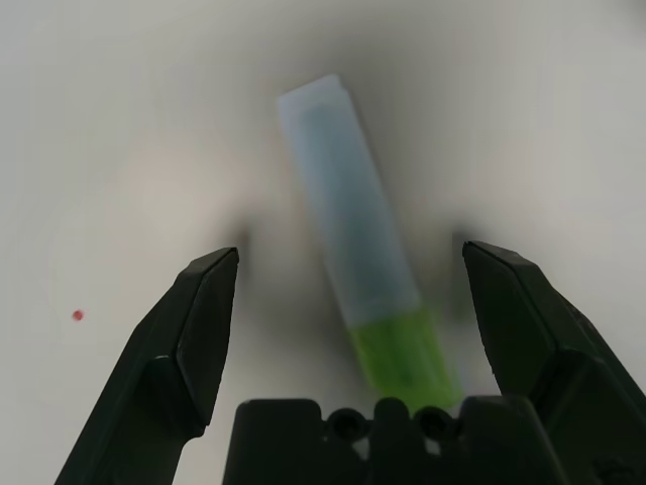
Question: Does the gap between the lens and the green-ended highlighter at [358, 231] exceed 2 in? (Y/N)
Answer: Y

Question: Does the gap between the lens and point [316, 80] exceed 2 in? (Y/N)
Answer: Y

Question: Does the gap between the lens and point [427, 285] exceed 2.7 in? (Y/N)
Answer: Y

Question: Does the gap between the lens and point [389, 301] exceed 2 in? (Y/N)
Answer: Y

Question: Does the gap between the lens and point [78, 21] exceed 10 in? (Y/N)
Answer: N

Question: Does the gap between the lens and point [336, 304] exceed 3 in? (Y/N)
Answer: Y

